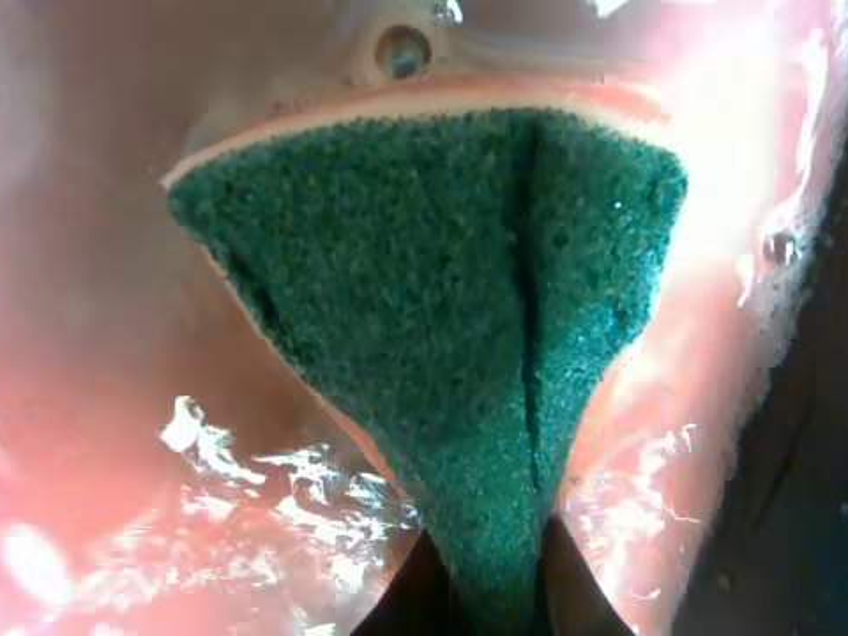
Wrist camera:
> Is the gap between the fingertips and the sponge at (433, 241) smaller than 1 inch?
No.
